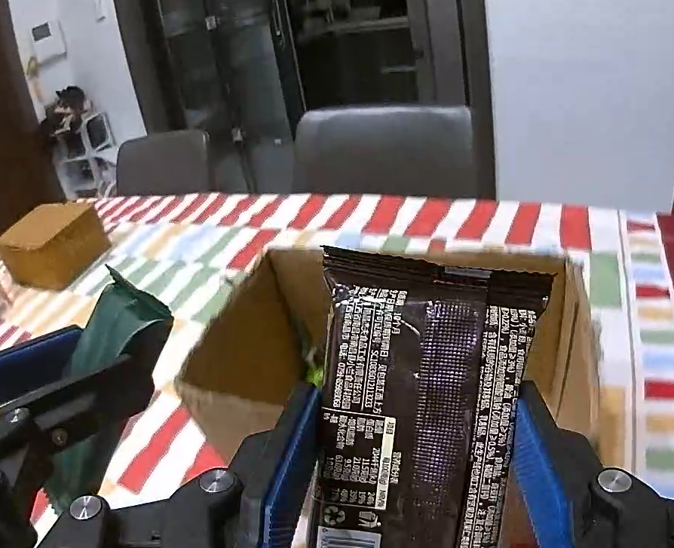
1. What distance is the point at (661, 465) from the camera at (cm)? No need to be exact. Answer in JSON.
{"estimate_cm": 27}
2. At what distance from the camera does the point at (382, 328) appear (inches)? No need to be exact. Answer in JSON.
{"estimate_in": 5}
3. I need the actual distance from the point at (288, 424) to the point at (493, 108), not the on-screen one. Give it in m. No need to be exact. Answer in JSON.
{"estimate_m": 1.38}
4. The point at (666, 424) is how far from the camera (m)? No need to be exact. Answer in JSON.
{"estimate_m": 0.30}
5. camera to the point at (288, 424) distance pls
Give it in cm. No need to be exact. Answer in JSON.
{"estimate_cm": 10}
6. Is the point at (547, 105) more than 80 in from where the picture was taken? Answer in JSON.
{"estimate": false}
